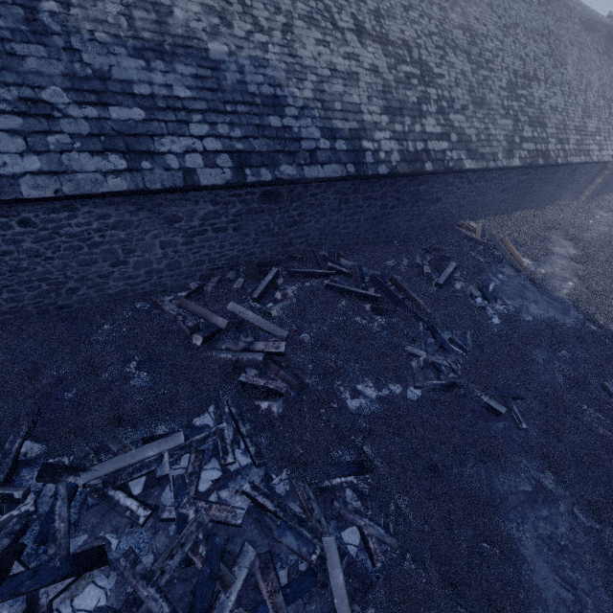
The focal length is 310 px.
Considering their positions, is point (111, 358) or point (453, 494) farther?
point (111, 358)

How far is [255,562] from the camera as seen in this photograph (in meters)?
4.14

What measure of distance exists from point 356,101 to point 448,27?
6487 millimetres

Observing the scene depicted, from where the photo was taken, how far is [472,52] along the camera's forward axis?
38.0 feet

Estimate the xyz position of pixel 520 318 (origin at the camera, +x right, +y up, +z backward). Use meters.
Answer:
(6.47, -0.36, -9.27)

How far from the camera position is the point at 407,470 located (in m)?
5.34

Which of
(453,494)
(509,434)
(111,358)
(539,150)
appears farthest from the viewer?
(539,150)

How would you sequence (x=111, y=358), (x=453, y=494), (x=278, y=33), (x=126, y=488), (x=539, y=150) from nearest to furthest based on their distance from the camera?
1. (x=126, y=488)
2. (x=453, y=494)
3. (x=111, y=358)
4. (x=278, y=33)
5. (x=539, y=150)

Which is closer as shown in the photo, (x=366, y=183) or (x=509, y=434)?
(x=509, y=434)

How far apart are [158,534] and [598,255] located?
1860 cm

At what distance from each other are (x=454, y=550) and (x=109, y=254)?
7777 mm

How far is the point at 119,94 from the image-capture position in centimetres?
530

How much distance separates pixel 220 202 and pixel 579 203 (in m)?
23.7

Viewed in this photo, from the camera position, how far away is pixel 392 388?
6.74 meters

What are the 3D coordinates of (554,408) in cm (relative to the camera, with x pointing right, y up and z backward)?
(578, -238, -716)

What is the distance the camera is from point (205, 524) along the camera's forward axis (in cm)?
432

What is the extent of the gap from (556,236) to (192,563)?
19.4 metres

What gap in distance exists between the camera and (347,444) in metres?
5.42

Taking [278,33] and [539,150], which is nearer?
[278,33]

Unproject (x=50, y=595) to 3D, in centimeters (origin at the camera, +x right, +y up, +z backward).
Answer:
(-300, -339, -359)

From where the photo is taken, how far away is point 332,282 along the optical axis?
868 centimetres

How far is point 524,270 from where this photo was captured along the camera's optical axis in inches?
470

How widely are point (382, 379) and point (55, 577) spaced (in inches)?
231
